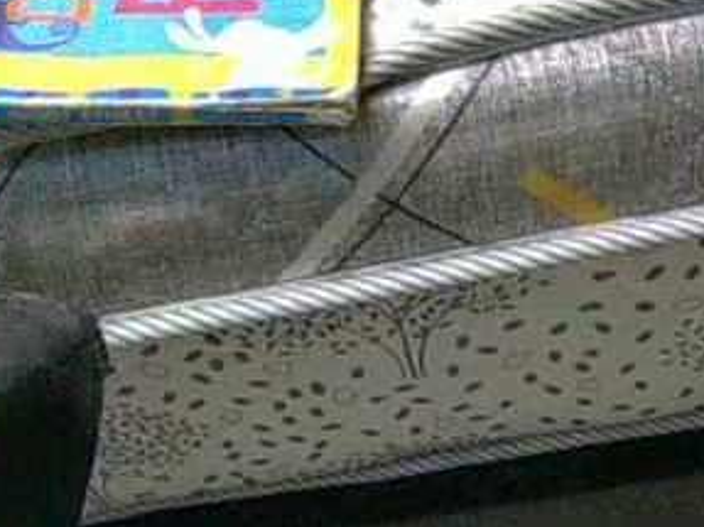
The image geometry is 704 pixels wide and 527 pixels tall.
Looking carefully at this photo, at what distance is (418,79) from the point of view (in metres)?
0.29

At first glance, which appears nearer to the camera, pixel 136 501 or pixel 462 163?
pixel 462 163

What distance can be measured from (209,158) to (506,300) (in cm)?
10.8

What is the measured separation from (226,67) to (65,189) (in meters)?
0.06

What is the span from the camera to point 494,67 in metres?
0.29

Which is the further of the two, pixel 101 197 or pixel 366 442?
pixel 366 442

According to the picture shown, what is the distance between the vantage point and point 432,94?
29.0 centimetres

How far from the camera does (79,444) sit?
0.09m

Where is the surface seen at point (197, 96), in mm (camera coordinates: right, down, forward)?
(-43, -46, 278)

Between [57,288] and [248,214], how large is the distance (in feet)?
0.22

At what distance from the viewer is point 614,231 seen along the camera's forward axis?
0.31m

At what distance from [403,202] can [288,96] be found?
4.9cm

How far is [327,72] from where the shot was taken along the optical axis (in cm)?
28.2

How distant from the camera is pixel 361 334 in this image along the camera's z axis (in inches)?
13.04

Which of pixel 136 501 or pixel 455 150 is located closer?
pixel 455 150

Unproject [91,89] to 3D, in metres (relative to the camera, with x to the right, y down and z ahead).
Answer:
(-0.073, -0.049, 0.280)

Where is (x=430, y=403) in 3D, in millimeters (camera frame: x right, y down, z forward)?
(29, 52, 370)

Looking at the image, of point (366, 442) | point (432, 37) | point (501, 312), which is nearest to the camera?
point (432, 37)

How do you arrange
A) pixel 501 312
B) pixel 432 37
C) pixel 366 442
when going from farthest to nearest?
pixel 366 442 → pixel 501 312 → pixel 432 37

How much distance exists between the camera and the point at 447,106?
0.29m

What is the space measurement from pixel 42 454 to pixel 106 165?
222 millimetres

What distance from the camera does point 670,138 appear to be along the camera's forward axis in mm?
294

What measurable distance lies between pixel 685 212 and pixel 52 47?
0.20 meters
